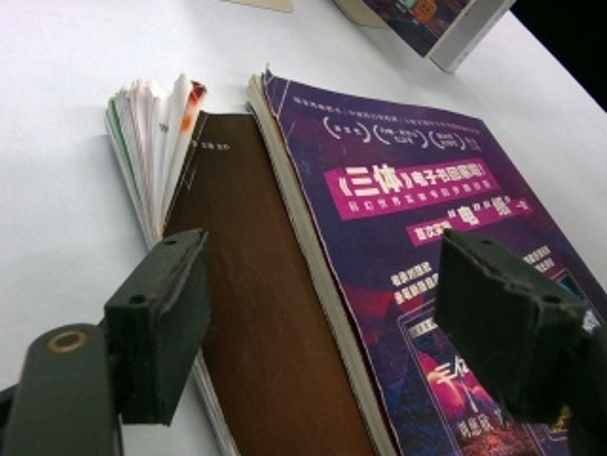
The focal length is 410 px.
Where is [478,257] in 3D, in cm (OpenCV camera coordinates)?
(3.7, 0.6, 8.7)

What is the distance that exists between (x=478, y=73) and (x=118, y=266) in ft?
1.200

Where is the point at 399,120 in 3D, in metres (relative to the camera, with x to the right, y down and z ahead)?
(0.055, -0.062, 0.238)

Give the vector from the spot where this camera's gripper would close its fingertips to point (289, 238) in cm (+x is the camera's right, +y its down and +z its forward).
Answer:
(-1.2, -0.3, 5.3)

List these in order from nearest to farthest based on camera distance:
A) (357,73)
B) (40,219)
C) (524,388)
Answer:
(524,388) < (40,219) < (357,73)

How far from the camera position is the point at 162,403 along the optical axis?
0.221 ft

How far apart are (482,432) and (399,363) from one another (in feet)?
0.125

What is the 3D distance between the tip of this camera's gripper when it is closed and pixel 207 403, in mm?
54

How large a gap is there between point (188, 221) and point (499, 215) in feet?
0.574

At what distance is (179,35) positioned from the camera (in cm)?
21.5

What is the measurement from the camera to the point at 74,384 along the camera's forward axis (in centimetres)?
5.4

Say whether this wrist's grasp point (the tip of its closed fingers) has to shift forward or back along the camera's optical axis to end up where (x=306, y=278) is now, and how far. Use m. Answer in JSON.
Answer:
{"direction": "forward", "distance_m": 0.046}

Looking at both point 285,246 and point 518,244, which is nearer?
point 285,246

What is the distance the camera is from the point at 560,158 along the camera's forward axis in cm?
35.0

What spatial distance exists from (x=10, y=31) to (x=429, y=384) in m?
0.218

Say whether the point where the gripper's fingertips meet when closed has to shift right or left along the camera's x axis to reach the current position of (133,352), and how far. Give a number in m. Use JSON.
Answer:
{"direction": "left", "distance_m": 0.033}

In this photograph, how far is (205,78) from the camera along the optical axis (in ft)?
0.674

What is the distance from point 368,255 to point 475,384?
6.2cm

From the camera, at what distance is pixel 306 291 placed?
156 millimetres

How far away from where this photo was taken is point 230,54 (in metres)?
0.226

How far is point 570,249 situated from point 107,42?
281 mm

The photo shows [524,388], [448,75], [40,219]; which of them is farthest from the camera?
[448,75]

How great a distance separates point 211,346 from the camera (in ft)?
0.417

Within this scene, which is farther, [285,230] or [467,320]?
[285,230]

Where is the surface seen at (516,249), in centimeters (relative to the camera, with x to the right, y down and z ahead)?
(11.4, 1.2, 22.4)

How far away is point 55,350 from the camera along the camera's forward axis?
0.061 m

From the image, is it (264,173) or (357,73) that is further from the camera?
(357,73)
